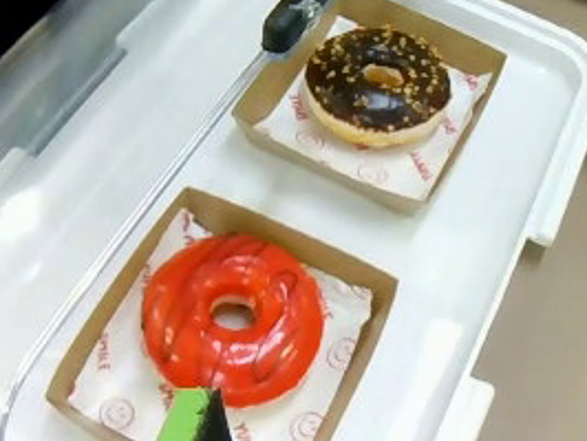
**Which is nearer to the camera, would you say: the chocolate donut located at (374,78) or the red-glazed donut located at (257,362)?**
The red-glazed donut

**To grasp the chocolate donut located at (374,78), what opening width is needed? Round it.**
Approximately 9 centimetres

**Distance between the white paper liner located at (124,395) and the chocolate donut located at (374,78) please
Round it.**
Approximately 25 centimetres

